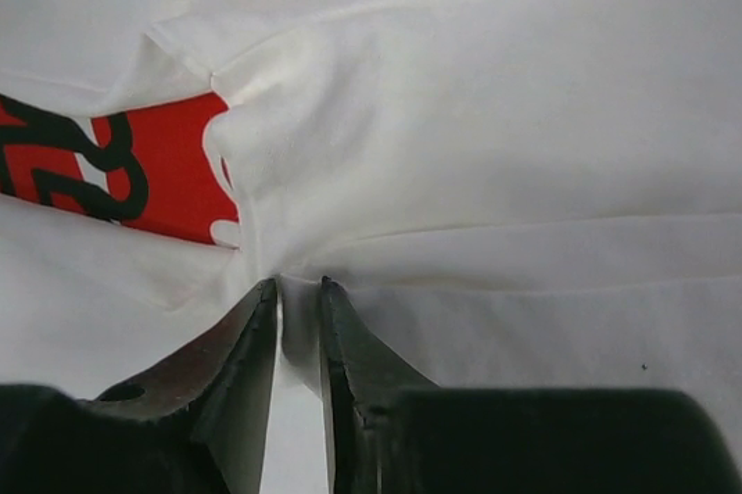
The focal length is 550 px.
Identify whether the white cloth at pixel (486,125) is left or right of the gripper in the image. right
Give me the range from the camera to the white cloth at pixel (486,125). Round it. about 5 inches
